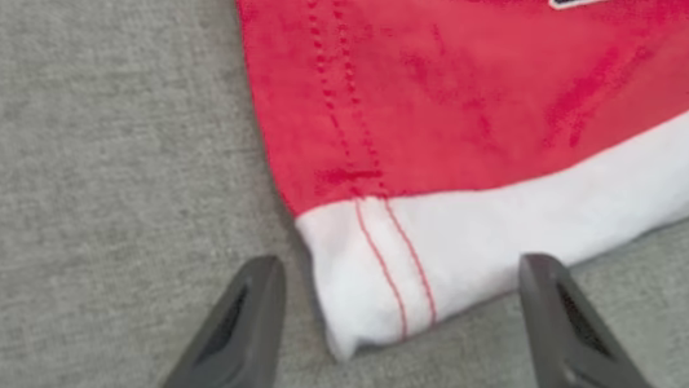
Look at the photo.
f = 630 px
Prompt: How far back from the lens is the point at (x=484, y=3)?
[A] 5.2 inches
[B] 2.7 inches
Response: A

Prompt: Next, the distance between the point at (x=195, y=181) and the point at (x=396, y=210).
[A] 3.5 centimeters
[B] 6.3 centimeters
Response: A

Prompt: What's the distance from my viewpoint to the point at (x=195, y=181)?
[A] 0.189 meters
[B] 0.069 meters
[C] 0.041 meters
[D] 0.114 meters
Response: D

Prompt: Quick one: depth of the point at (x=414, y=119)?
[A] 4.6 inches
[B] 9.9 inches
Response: A

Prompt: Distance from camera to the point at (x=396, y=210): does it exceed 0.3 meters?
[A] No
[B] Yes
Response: A

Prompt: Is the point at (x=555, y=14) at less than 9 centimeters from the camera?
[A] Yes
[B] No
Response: B

